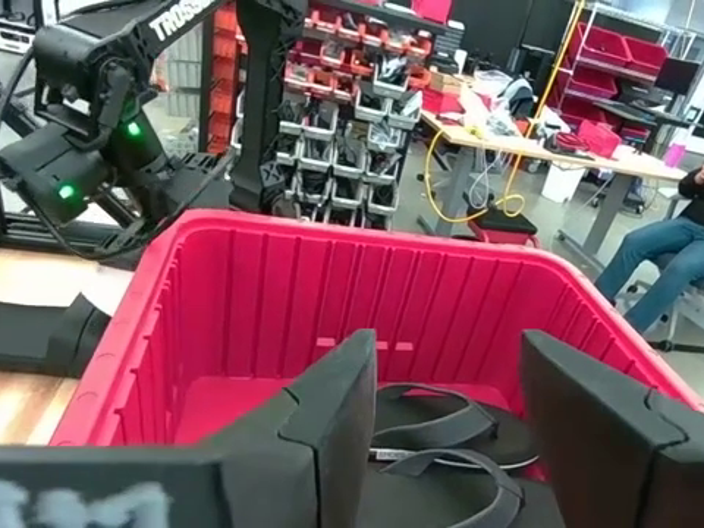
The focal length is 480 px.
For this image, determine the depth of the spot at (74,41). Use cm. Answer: 41.5
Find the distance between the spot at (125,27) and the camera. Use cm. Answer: 43.0
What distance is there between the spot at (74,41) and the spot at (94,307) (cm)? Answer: 26.2
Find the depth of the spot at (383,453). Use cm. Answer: 47.2
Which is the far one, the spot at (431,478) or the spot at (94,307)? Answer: spot at (94,307)
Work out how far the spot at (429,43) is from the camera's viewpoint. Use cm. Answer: 210.1
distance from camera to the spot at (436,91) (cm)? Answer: 240.0
